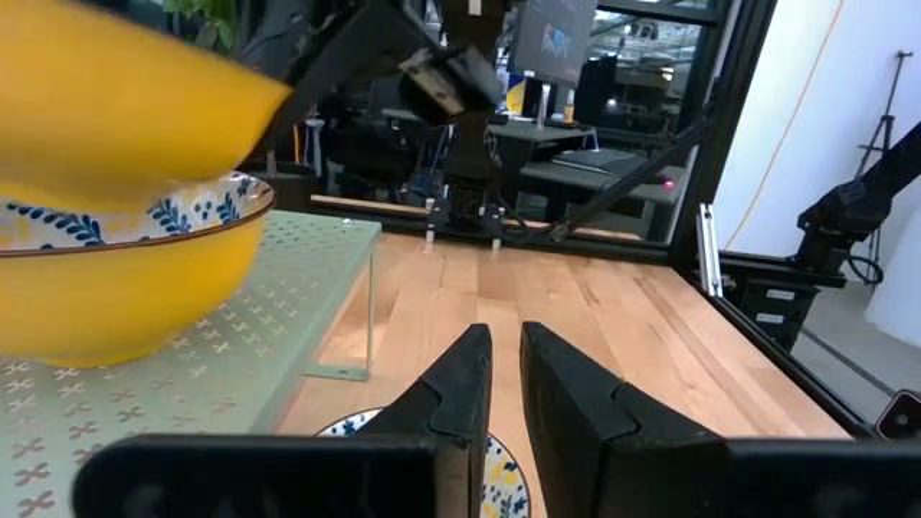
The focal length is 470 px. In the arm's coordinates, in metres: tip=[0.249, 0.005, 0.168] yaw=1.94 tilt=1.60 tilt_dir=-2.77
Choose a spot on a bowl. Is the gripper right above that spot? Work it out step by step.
Bowl: pixel (117, 275)
Where the gripper would land: below the picture
Error right in the picture ≈ -0.114 m
Error up in the picture ≈ 0.030 m
Picture right, in the arm's axes = (cos(yaw), sin(yaw)) = (cos(1.94), sin(1.94)) = (-0.361, 0.933)
Picture up, in the arm's axes = (-sin(yaw), cos(yaw)) = (-0.933, -0.361)
Move = error right * picture right + error up * picture up = -0.114 * (-0.361, 0.933) + 0.030 * (-0.933, -0.361) = (0.013, -0.117) m
Target = tip + move = (0.249, 0.005) + (0.013, -0.117) = (0.262, -0.112) m
Length of the move = sqrt(0.013^2 + (-0.117)^2) = 0.118 m
Lined up (within 0.02 m)? 0.118 >= 0.02, so no
